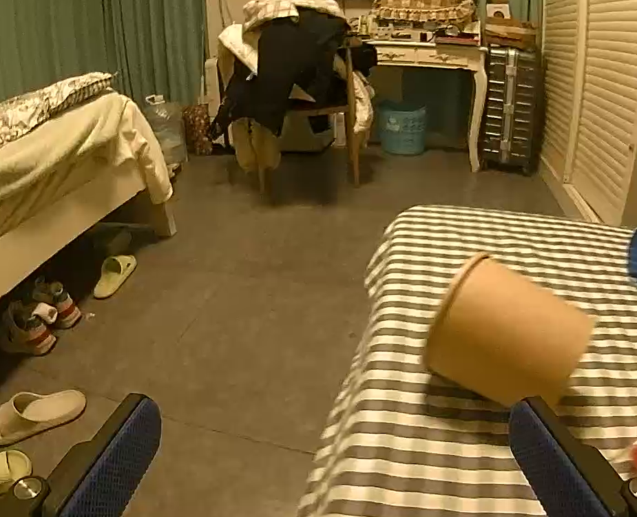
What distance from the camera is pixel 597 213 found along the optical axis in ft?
4.49

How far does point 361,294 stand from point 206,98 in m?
2.20

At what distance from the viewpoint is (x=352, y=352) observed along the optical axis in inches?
40.23

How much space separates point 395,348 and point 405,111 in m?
2.24

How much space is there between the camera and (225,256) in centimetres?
147.1

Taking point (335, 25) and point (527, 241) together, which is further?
point (335, 25)

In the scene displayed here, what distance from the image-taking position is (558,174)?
5.983 ft

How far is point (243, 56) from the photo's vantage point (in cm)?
152.0

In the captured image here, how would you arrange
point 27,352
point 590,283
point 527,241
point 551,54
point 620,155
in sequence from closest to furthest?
point 590,283
point 527,241
point 27,352
point 620,155
point 551,54

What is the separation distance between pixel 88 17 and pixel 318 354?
317.1cm

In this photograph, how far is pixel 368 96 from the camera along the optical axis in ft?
5.99

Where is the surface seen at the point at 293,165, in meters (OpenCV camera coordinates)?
(-0.142, -0.514, 2.310)

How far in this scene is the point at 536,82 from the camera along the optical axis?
1867 millimetres

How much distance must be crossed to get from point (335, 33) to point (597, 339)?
1460 mm

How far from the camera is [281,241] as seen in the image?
1549 millimetres

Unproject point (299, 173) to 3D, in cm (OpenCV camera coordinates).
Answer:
(-10.2, -44.2, 218.7)

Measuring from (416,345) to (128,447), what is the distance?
0.791 feet

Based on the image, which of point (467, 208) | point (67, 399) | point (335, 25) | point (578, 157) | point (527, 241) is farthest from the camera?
point (578, 157)

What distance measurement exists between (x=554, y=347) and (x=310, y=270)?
1.18 metres

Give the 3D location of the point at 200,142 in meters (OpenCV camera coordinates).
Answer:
(-0.771, -0.755, 2.619)

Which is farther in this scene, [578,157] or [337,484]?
[578,157]

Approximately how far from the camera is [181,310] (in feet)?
3.90

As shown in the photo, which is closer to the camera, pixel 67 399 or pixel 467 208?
pixel 467 208
